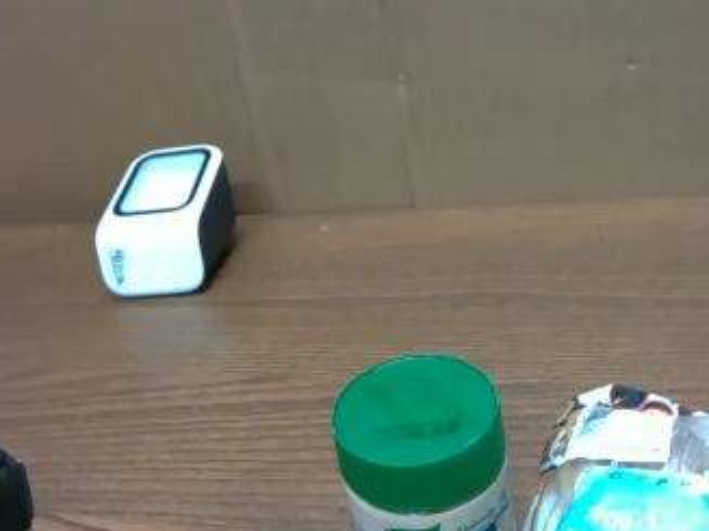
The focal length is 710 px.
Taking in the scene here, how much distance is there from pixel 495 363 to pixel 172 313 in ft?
0.867

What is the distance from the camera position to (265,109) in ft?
2.166

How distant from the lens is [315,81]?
0.631m

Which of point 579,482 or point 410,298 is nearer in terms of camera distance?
point 579,482

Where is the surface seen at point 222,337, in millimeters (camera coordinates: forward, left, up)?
(510, 93, -50)

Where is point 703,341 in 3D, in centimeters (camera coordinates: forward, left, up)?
(40.3, -20.4, -4.4)

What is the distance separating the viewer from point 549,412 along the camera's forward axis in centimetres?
37.6

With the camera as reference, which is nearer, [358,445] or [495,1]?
[358,445]

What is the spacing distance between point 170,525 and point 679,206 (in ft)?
1.469

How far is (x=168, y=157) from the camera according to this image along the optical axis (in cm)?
62.8

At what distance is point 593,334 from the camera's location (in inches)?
16.92

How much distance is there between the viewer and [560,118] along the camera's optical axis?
22.90 inches

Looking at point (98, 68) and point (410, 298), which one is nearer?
point (410, 298)

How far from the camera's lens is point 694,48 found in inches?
20.65

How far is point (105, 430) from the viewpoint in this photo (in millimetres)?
438

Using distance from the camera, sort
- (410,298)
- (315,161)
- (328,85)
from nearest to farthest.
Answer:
(410,298)
(328,85)
(315,161)

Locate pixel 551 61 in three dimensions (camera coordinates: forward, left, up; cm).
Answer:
(56.1, -16.2, 16.7)

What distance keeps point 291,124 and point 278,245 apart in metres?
0.118

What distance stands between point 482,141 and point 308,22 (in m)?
0.184

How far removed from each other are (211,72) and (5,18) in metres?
0.226

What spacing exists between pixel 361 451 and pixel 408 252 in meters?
0.335

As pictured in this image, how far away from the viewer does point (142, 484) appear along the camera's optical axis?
0.387 metres

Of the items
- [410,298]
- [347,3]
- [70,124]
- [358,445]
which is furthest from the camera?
[70,124]
